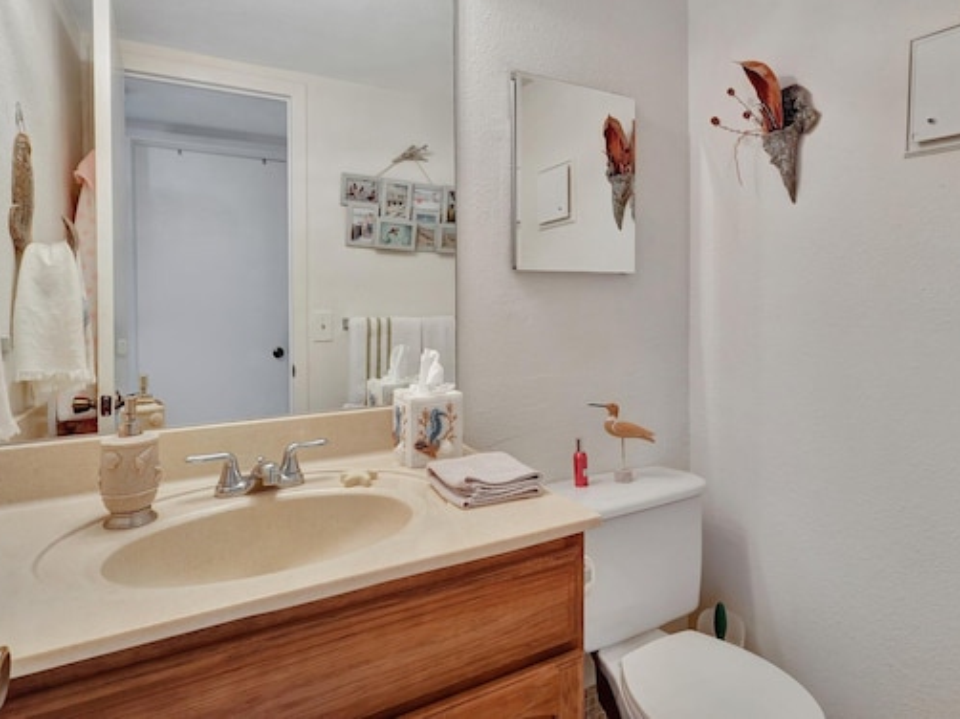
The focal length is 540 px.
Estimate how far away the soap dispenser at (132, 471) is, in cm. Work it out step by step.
Opposite edges: (129, 396), (129, 529)
True size: about 20.8 cm
Size in pixels = 529 - 396 = 133 px
Distance = focal length * true size / size in pixels = 540 * 20.8 / 133 = 84.5 cm
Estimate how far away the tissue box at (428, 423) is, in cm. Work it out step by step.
Opposite edges: (414, 388), (414, 468)
True size: about 16.9 cm
Size in pixels = 468 - 388 = 80 px
Distance = focal length * true size / size in pixels = 540 * 16.9 / 80 = 114.1 cm
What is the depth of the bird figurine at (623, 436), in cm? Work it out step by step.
Opposite edges: (601, 402), (630, 482)
True size: about 22.4 cm
Size in pixels = sqrt((630 - 601)^2 + (482 - 402)^2) = 85 px
Distance = focal length * true size / size in pixels = 540 * 22.4 / 85 = 142.3 cm
